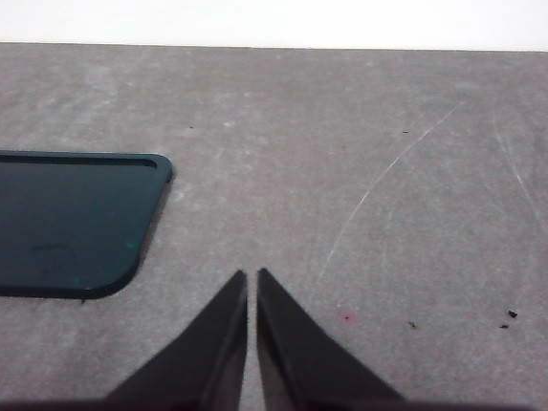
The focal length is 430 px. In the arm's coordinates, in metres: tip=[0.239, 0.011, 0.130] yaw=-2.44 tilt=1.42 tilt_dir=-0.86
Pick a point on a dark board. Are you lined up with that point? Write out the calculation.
Dark board: pixel (40, 225)
Where the gripper would land, going straight down: below the image
Offset right in the image ~ -0.158 m
Offset up in the image ~ 0.168 m
Image right, in the arm's axes = (cos(yaw), sin(yaw)) = (cos(-2.44), sin(-2.44)) = (-0.764, -0.645)
Image up, in the arm's axes = (-sin(yaw), cos(yaw)) = (0.645, -0.764)
Move = offset right * image right + offset up * image up = -0.158 * (-0.764, -0.645) + 0.168 * (0.645, -0.764) = (0.229, -0.026) m
New position = tip + move = (0.239, 0.011) + (0.229, -0.026) = (0.468, -0.015) m
Distance to move = sqrt(0.229**2 + (-0.026)**2) = 0.230 m
Lined up (within 0.02 m)? 0.230 >= 0.02, so no
